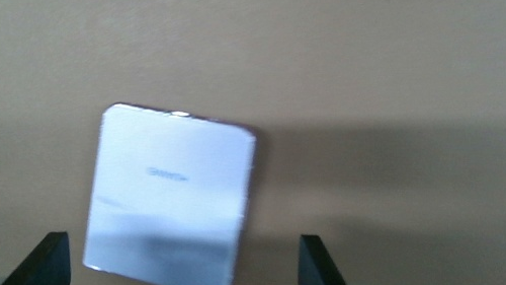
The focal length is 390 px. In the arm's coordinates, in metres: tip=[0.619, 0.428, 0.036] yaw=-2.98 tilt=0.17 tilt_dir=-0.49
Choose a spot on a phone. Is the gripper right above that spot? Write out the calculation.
Phone: at (169, 202)
Where the gripper would land: (197, 225)
Error right in the image ≈ -0.015 m
Error up in the image ≈ 0.010 m
Image right, in the arm's axes = (cos(yaw), sin(yaw)) = (cos(-2.98), sin(-2.98)) = (-0.987, -0.161)
Image up, in the arm's axes = (-sin(yaw), cos(yaw)) = (0.161, -0.987)
Move = error right * image right + error up * image up = -0.015 * (-0.987, -0.161) + 0.010 * (0.161, -0.987) = (0.016, -0.007) m
Goal = tip + move = (0.619, 0.428) + (0.016, -0.007) = (0.635, 0.421) m
Length of the move = sqrt(0.016^2 + (-0.007)^2) = 0.017 m
Lined up (within 0.02 m)? 0.017 < 0.02, so yes
